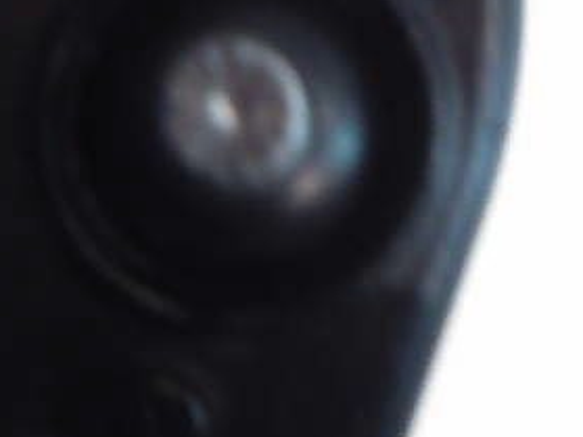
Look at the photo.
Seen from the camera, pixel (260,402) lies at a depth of 0.08 m.
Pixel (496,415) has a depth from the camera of 0.12 m.
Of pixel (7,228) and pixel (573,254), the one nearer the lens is pixel (7,228).
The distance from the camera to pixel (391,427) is 0.08 m.
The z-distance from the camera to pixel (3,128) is 0.07 m.
